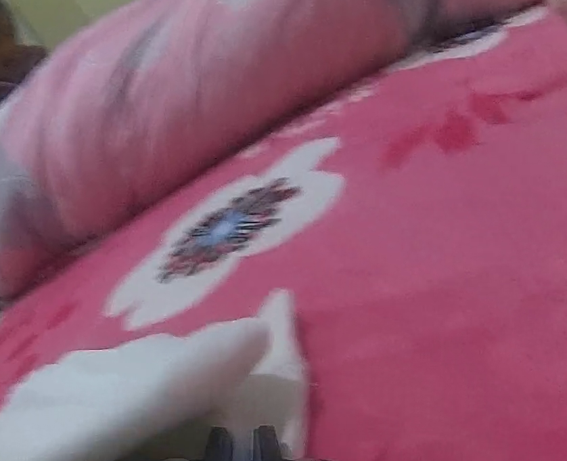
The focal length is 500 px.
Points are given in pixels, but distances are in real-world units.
the point at (298, 148) to the point at (149, 262) straight line = 18.6 cm
which farther the point at (505, 119) or the point at (149, 262) = the point at (149, 262)
closer to camera (the point at (298, 148) vs the point at (506, 115)) = the point at (506, 115)
the point at (505, 119)–the point at (482, 44) distance = 23.9 cm
